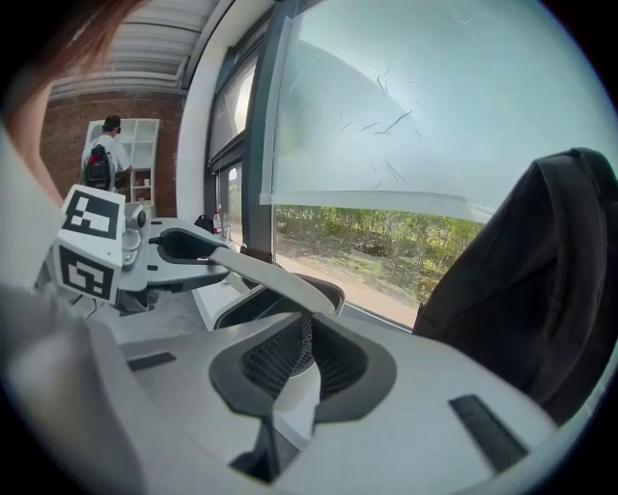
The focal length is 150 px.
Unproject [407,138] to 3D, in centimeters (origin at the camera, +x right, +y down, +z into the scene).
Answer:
(23.9, -24.9, 26.5)

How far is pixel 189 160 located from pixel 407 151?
60.33 inches

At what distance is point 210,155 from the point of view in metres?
1.037

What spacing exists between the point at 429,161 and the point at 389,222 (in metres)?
0.178

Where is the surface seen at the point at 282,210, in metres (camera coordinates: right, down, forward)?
(-0.111, -0.141, 0.619)

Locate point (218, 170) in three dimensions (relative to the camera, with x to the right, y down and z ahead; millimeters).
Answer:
(-706, -569, 980)

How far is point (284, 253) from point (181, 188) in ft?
3.781

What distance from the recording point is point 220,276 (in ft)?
0.528

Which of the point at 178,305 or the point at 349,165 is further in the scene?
the point at 178,305

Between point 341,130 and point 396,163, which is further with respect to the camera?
point 341,130

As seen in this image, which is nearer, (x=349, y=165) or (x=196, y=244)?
(x=196, y=244)

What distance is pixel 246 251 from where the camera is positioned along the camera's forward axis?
1.788 ft

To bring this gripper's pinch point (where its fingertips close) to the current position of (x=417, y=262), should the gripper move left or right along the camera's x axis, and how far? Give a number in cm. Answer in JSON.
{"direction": "right", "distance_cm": 28.7}

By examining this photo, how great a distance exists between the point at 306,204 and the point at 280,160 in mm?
250

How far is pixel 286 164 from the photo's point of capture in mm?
549

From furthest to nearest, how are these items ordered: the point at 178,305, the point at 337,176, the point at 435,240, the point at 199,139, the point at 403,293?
the point at 199,139, the point at 178,305, the point at 337,176, the point at 403,293, the point at 435,240

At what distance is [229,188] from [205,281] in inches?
44.55

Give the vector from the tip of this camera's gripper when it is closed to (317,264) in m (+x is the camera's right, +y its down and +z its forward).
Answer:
(0.041, 0.029, 0.442)

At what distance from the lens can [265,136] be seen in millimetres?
537

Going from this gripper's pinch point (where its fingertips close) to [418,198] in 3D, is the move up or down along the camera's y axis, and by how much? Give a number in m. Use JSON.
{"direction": "up", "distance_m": 0.155}

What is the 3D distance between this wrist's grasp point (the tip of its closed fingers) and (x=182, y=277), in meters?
0.124

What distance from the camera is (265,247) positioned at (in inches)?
26.64

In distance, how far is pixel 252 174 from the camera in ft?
1.800

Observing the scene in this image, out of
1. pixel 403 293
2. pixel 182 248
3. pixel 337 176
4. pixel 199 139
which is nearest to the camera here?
pixel 182 248

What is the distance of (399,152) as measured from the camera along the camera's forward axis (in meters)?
0.288

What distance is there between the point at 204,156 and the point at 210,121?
35.4 cm

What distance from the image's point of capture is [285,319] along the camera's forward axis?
0.311 ft
